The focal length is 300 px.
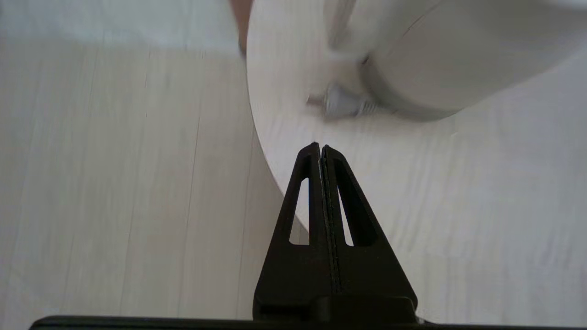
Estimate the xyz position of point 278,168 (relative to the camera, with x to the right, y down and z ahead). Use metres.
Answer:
(-0.020, 0.000, 0.323)

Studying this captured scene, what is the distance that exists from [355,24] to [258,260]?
0.945 m

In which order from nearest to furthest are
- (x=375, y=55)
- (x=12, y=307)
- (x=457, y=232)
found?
1. (x=375, y=55)
2. (x=457, y=232)
3. (x=12, y=307)

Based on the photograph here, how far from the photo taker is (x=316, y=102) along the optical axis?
0.329m

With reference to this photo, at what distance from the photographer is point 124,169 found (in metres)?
1.069

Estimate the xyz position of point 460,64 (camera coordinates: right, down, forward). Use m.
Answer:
(0.121, -0.077, 0.220)

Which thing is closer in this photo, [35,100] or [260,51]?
[260,51]

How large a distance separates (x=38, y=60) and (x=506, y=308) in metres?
1.512

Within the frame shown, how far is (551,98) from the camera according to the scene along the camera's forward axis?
1.145 feet

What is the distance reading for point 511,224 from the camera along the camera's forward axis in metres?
0.329

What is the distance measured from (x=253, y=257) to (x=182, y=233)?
0.267 meters

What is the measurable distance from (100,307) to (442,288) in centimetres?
117.1

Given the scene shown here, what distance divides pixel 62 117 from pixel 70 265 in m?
0.533

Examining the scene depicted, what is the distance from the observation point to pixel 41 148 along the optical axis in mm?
1070

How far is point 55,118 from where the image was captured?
1077mm

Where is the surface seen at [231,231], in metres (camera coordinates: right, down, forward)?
(-0.231, 0.223, 1.061)

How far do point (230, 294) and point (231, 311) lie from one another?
57mm

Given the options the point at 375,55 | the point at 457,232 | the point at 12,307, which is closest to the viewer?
the point at 375,55

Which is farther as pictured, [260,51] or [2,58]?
[2,58]

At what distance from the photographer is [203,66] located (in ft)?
3.614

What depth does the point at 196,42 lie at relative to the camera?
43.60 inches

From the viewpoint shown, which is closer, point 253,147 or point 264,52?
point 264,52

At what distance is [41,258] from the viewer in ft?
3.433
